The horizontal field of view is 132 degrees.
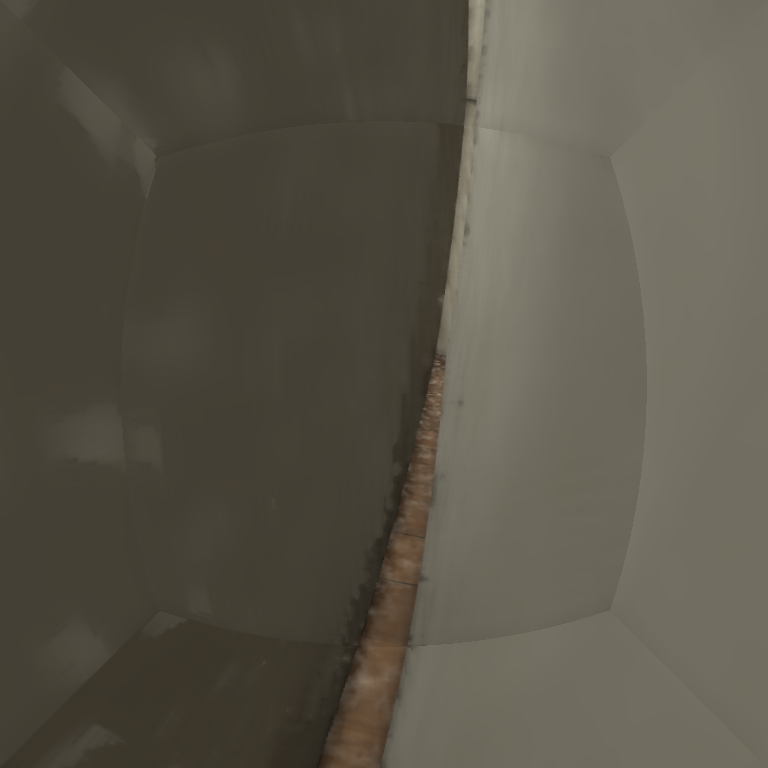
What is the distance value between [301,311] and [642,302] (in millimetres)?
102

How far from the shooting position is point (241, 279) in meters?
0.064

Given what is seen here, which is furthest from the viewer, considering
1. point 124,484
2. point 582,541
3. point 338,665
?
point 338,665

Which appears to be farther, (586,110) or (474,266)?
(474,266)

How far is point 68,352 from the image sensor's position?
0.028m

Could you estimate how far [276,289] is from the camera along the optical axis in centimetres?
8.0

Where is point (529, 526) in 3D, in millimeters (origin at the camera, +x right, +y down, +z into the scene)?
(68, 67, 137)

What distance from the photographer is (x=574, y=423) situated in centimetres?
11.4

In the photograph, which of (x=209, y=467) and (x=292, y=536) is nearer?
(x=209, y=467)

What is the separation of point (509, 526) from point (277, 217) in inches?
7.15

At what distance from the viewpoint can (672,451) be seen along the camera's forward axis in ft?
0.177

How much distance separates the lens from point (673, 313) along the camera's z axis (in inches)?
2.31

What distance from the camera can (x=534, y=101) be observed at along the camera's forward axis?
19.8cm

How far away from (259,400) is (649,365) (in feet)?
0.339

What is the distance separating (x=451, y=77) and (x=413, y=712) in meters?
1.031

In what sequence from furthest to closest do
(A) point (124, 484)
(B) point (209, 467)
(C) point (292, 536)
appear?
(C) point (292, 536) → (B) point (209, 467) → (A) point (124, 484)

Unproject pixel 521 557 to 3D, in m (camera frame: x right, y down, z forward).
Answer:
(0.065, 0.082, 0.134)

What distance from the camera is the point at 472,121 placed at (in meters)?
2.385

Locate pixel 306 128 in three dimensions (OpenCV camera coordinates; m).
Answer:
(-0.021, -0.070, 0.071)

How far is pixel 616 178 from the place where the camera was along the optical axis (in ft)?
0.278

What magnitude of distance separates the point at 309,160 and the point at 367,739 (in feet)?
2.377

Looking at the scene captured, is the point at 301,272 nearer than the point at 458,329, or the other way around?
the point at 301,272

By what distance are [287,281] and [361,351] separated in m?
0.101
